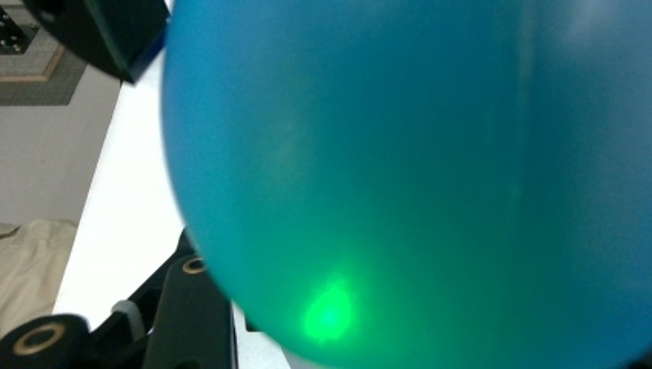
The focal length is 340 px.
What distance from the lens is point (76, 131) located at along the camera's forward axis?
990mm

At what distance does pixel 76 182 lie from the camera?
899 millimetres

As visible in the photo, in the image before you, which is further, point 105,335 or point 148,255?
point 148,255

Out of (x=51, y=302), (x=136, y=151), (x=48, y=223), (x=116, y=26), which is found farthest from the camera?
(x=48, y=223)

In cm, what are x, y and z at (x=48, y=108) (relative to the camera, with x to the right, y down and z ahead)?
(-86.8, -23.7, 103.9)

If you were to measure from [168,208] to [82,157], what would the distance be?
0.90 m

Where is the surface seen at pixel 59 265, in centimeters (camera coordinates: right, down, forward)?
(-26.1, 8.0, 32.5)

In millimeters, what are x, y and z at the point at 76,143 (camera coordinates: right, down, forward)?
(-726, -118, 966)

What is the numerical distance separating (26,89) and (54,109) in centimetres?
15.4

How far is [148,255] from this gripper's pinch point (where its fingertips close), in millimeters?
181

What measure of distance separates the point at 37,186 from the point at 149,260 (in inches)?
36.79

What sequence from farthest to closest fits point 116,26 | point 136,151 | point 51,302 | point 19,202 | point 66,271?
1. point 19,202
2. point 51,302
3. point 136,151
4. point 66,271
5. point 116,26

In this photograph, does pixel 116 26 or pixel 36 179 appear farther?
pixel 36 179

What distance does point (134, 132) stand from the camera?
0.29 metres

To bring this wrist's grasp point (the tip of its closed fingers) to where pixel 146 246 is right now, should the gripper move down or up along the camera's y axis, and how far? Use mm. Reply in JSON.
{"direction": "down", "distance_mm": 37}

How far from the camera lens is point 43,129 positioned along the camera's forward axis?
99.4 centimetres

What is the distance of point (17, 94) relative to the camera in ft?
3.51

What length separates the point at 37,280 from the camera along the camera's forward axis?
31.8cm

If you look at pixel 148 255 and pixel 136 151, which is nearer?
pixel 148 255

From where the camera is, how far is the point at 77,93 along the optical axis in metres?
1.07

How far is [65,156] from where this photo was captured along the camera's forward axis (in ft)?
3.10

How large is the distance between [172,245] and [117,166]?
0.295 ft

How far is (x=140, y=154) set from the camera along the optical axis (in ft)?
0.90

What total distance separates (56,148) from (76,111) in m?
0.14

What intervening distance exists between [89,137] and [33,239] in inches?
30.24

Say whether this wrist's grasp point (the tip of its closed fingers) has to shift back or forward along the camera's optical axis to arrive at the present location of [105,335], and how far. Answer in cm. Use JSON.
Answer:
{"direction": "back", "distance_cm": 6.0}

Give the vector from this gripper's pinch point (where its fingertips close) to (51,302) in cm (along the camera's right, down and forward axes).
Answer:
(-27.1, 10.6, 20.5)
